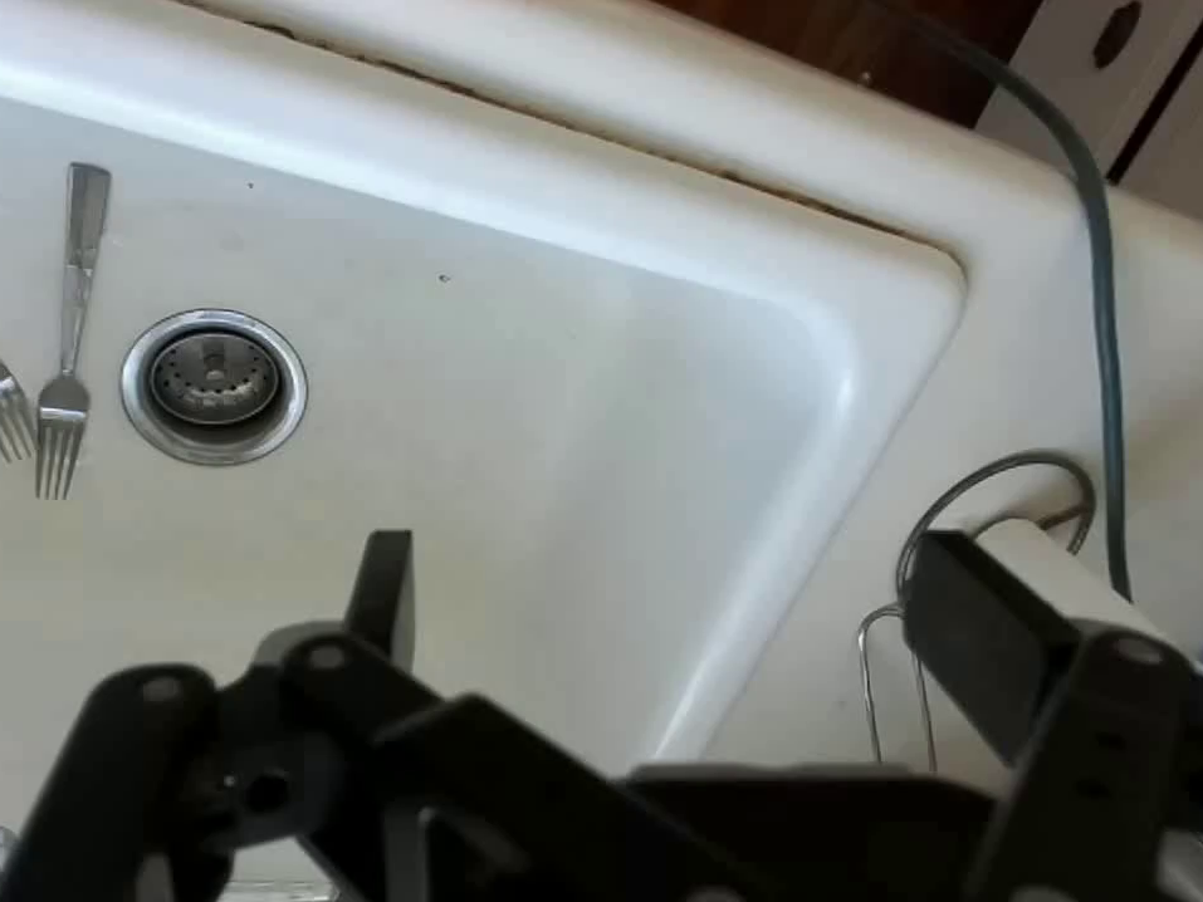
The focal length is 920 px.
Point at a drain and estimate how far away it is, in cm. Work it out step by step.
Position in the image: (214, 376)
Edge pixels: (121, 386), (306, 386)
Span in pixels = 306 - 121 = 185 px
Physical span ≈ 11.3 cm
Depth = focal length * physical span / span in pixels = 920 * 11.3 / 185 = 56.2 cm
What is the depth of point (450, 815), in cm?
8.7
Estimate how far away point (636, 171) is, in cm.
37.2
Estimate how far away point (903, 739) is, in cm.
61.1
